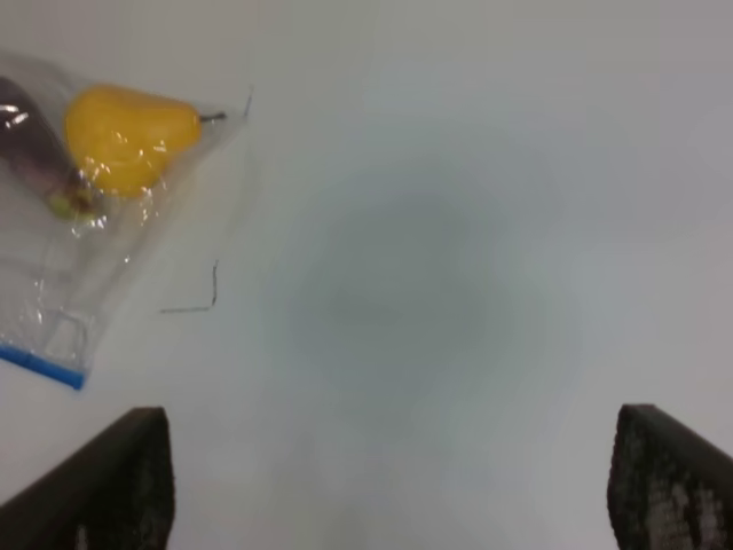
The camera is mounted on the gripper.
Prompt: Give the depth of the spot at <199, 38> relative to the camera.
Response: around 23 inches

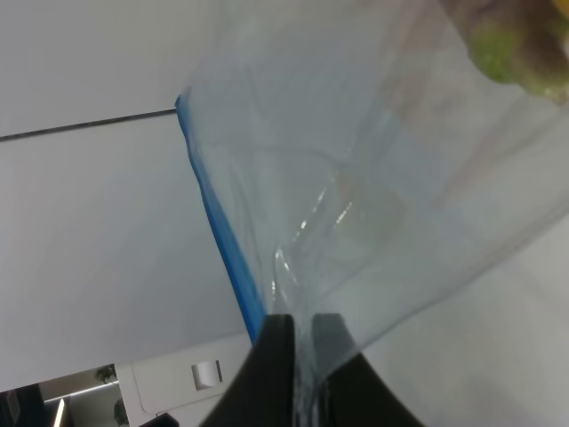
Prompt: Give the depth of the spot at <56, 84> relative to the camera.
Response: around 24 inches

